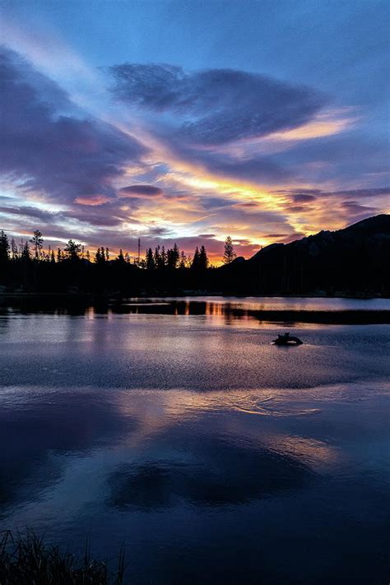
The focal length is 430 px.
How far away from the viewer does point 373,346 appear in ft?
112

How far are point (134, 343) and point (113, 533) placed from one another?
85.2ft

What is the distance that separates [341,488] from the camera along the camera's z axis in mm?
9711

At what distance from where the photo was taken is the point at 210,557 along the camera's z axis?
24.2 ft

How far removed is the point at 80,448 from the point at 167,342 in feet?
75.1

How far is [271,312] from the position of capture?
249 feet

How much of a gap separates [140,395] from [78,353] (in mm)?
12074

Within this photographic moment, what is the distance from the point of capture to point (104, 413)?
1525 centimetres

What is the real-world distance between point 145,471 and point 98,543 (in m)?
2.81

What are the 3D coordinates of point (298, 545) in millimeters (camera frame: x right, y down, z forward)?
(1854, 4536, 7695)

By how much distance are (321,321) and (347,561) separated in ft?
171

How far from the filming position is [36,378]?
67.3 ft

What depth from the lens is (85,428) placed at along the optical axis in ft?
44.6

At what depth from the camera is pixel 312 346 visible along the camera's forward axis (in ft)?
111

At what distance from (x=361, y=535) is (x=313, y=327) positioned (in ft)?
141

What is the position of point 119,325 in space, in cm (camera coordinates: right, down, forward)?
(-836, 365, 4756)

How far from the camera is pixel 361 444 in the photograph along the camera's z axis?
12352 millimetres

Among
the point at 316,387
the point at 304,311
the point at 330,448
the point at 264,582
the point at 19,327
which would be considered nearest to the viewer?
the point at 264,582

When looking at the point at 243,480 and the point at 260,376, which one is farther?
the point at 260,376

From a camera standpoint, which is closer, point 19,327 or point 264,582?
point 264,582

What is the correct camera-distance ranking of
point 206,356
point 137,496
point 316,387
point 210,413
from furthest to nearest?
point 206,356 → point 316,387 → point 210,413 → point 137,496

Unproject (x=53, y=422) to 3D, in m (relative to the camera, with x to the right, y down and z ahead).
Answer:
(-4.66, 4.27, 14.08)

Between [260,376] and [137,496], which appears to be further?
[260,376]
